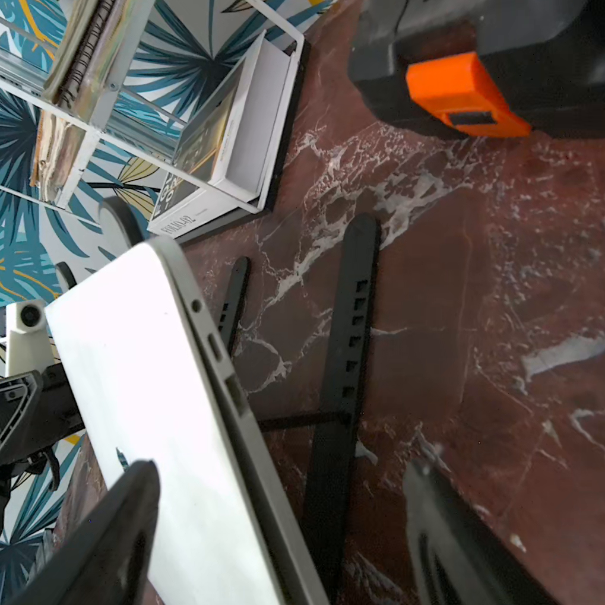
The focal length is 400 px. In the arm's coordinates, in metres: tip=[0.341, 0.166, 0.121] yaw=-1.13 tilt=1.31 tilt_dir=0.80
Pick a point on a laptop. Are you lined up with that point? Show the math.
Laptop: at (206, 568)
Going straight down, the gripper lands at: (520, 523)
Offset right in the picture ≈ -0.084 m
Offset up in the picture ≈ -0.014 m
Picture right, in the arm's axes = (cos(yaw), sin(yaw)) = (cos(-1.13), sin(-1.13)) = (0.427, -0.904)
Picture up, in the arm's axes = (-sin(yaw), cos(yaw)) = (0.904, 0.427)
Move = offset right * picture right + offset up * picture up = -0.084 * (0.427, -0.904) + (-0.014) * (0.904, 0.427) = (-0.049, 0.070) m
Goal = tip + move = (0.341, 0.166) + (-0.049, 0.070) = (0.292, 0.236) m
Length of the move = sqrt((-0.049)^2 + 0.070^2) = 0.085 m
Lined up (within 0.02 m)? 0.085 >= 0.02, so no
